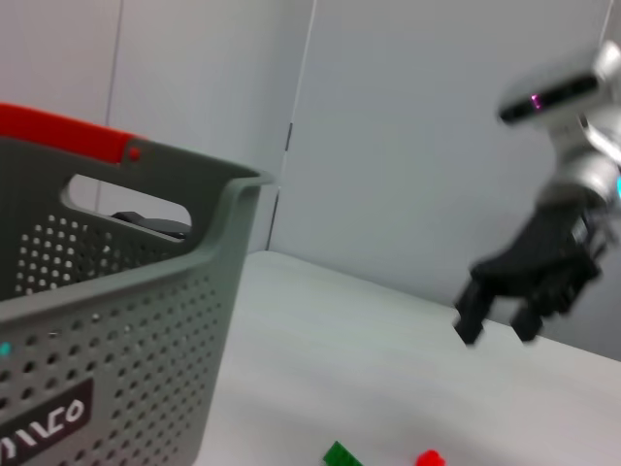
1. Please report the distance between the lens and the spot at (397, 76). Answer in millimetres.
~862 mm
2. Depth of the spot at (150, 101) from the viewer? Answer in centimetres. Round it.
~62 cm
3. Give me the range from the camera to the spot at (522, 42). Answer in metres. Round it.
~0.80 m
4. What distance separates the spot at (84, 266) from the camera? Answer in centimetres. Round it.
~44 cm
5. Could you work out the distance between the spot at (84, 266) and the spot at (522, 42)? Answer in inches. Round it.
~25 in
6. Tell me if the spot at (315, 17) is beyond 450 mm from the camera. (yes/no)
yes
